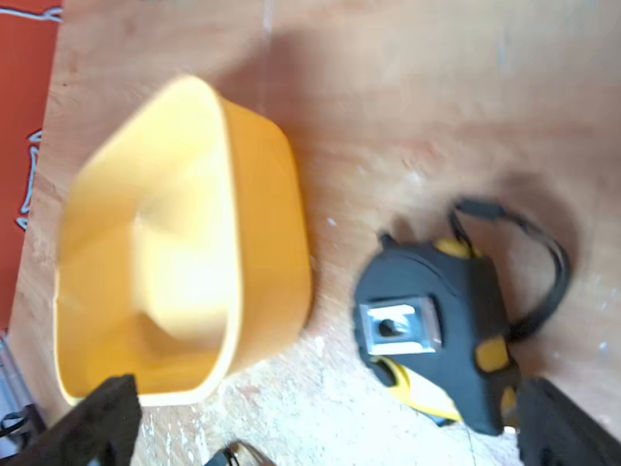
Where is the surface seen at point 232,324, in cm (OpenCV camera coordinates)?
(-3.5, 3.8, 18.6)

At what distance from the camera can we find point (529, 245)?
15.8cm

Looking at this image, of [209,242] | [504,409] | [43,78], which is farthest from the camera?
[43,78]

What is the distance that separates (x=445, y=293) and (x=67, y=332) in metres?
0.302

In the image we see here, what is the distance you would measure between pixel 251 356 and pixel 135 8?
42.2 centimetres

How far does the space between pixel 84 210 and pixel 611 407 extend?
36.5 cm

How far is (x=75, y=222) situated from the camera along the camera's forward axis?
1.099 ft

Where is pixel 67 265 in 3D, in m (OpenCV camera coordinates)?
(-0.197, 0.022, 0.333)

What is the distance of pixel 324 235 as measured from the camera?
0.768 ft

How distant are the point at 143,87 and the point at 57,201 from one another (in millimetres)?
264

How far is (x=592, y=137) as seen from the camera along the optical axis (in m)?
0.142

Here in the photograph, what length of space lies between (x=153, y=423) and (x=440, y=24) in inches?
14.22

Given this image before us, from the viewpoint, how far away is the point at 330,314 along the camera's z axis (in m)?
0.229

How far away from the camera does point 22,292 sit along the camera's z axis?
25.75 inches

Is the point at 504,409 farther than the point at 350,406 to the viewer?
No

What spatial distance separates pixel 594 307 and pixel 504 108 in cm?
8.3

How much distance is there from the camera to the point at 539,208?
15.6 cm

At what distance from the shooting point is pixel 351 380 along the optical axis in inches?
8.60

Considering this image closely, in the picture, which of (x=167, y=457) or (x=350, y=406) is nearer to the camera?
(x=350, y=406)

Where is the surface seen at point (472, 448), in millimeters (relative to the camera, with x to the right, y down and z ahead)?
(71, 85, 175)

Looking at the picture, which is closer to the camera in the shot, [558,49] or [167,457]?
[558,49]

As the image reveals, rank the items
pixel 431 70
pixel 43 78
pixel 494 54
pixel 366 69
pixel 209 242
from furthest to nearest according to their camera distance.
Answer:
pixel 43 78, pixel 209 242, pixel 366 69, pixel 431 70, pixel 494 54

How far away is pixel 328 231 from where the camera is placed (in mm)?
232
